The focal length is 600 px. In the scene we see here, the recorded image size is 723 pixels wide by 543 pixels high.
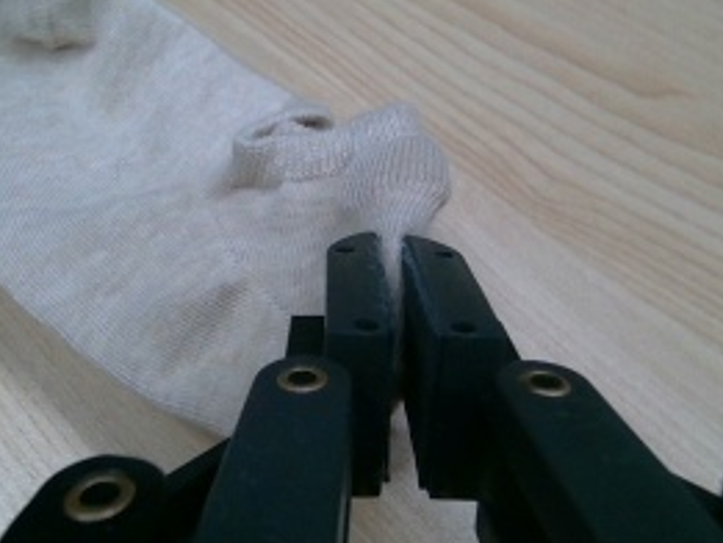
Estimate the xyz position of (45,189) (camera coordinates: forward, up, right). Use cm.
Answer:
(14.0, 1.9, -7.5)

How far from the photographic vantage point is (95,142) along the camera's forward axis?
0.509ft

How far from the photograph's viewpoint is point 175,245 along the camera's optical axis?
5.04 inches

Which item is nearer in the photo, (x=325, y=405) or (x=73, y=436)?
(x=325, y=405)

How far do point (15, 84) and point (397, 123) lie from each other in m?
0.111

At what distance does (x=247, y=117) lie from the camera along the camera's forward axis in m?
0.158

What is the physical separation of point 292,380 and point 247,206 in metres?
0.070

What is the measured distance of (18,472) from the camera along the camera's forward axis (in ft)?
0.392

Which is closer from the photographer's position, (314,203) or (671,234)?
(314,203)

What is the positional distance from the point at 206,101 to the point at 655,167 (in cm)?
13.2

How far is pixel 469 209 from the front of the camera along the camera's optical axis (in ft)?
0.548

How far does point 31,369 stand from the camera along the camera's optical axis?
131 mm

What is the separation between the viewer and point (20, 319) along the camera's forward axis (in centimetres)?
13.4

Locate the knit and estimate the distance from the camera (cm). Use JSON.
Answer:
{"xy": [98, 195], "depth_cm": 14.1}

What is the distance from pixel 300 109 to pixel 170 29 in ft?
0.160

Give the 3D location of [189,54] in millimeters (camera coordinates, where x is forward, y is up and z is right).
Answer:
(164, 60, -48)

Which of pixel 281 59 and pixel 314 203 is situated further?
pixel 281 59

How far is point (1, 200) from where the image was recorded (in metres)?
0.134
